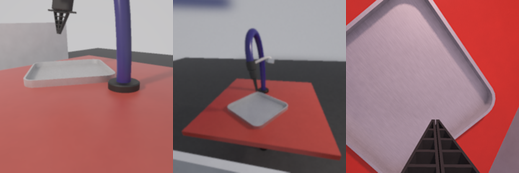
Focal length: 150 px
How far away from the viewer does pixel (517, 166) sit in cm? Leave out the unit. 57.6
Say the depth of the tray @ (396, 81). Give it in cm. Leave out the unit. 29.3
depth of pixel (460, 80)
Give it in cm. Leave out the unit. 31.5
Is the camera more than 70 cm away from pixel (429, 66)? (Y/N) N
Estimate the distance from the camera to pixel (352, 24). Give it in cm. Leave out the unit. 24.2
Say how far the tray @ (396, 81) is from pixel (460, 80). Give it in cm. Leave out the unit. 13.4
